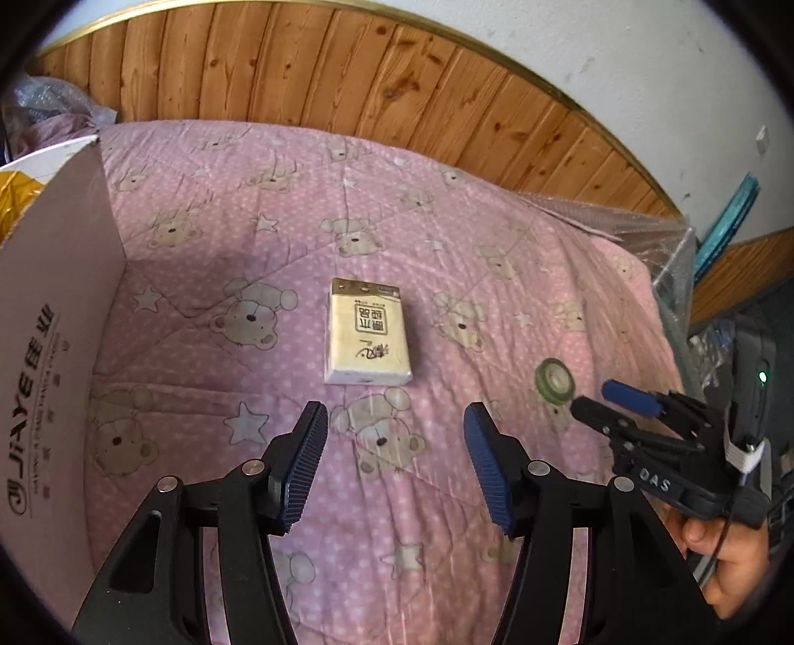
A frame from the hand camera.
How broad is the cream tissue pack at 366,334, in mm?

~53 mm

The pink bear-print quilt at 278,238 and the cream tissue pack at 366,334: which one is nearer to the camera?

the cream tissue pack

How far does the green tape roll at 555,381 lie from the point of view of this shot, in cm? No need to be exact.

~27 cm

